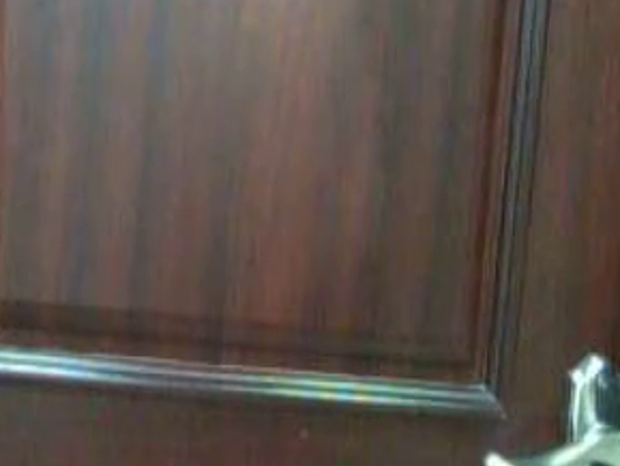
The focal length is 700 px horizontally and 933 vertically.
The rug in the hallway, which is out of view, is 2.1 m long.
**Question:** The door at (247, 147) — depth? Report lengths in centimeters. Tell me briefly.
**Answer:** About 51.7 cm.

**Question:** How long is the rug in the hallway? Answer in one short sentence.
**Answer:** The rug in the hallway is 2.1 m long.

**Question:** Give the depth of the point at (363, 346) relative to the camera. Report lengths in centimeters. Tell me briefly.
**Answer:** About 52.9 cm from the camera.

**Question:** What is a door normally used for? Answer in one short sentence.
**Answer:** A door is normally used to close off or give access to a room or space.

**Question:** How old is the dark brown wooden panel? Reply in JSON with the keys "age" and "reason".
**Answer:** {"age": null, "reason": "The photo can't show how old the panel is."}

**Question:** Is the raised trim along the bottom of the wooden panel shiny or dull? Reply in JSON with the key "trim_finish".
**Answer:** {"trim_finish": "shiny"}

